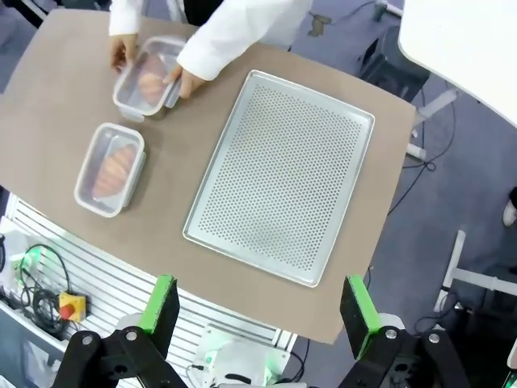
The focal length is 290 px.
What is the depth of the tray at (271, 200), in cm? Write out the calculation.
Physical size ≈ 40.9 cm
Opposite edges: (248, 263), (316, 91)
Apparent size = sqrt((316 - 248)^2 + (263 - 91)^2) = 185 px
Depth = focal length * physical size / apparent size = 290 * 40.9 / 185 = 64.1 cm
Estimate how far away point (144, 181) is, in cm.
62.3
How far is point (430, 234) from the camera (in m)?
1.504
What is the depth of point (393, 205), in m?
1.519
